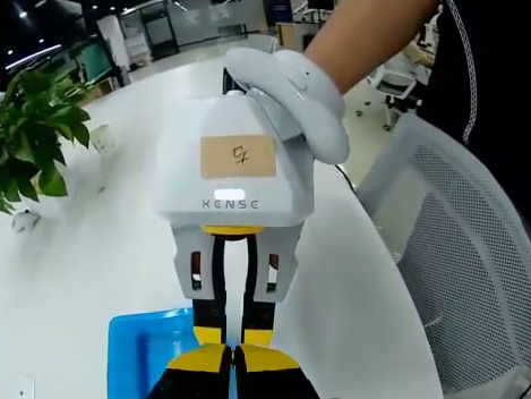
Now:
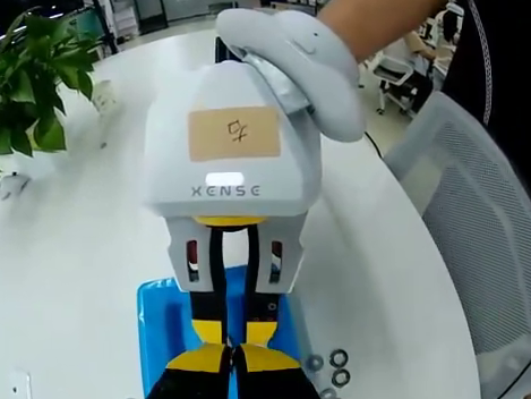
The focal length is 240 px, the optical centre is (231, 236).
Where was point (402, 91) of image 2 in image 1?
[407, 104]
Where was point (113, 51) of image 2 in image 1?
[121, 84]
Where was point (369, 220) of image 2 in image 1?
[326, 259]
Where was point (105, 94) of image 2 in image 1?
[105, 138]
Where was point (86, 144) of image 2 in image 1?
[88, 186]
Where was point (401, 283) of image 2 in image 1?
[353, 322]
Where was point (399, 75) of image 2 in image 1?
[402, 88]
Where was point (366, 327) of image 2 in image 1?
[307, 363]
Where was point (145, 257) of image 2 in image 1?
[126, 293]
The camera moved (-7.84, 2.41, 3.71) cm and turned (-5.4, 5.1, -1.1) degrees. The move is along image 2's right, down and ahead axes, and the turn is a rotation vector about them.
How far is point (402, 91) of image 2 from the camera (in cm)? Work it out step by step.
In image 1: (407, 104)
Lens distortion: too large to triangulate
Estimated depth ≈ 154.6 cm
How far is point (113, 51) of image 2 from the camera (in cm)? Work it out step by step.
In image 1: (121, 84)
Lens distortion: too large to triangulate
Estimated depth ≈ 107.1 cm
